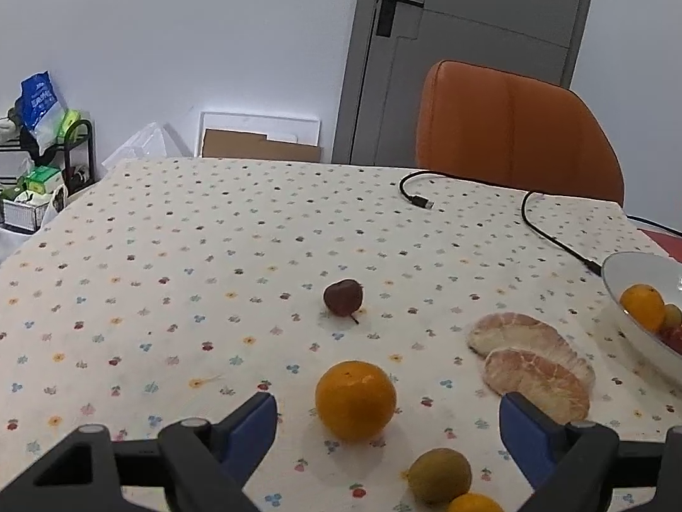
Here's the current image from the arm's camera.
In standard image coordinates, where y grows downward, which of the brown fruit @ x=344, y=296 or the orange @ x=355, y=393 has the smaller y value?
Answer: the brown fruit
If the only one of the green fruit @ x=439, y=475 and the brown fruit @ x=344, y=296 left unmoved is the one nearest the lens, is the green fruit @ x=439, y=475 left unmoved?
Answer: yes
